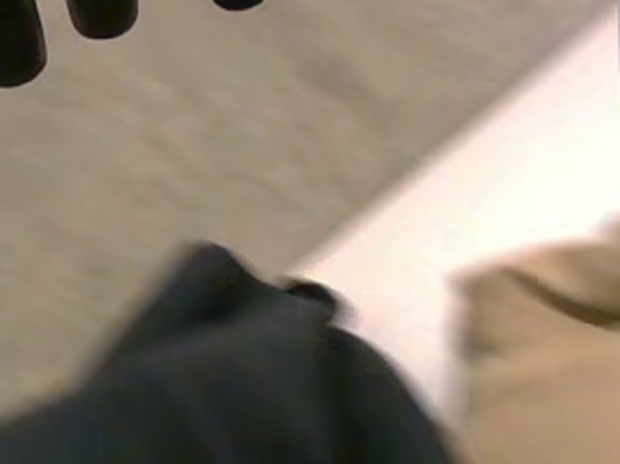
lens-to-point at column 39, row 229 distance: 0.61 metres.
distance from camera to the point at column 558, row 35: 0.77 metres.
depth to the point at column 70, row 216: 0.62 metres.
the point at column 273, row 149 depth from viewpoint: 0.68 metres.
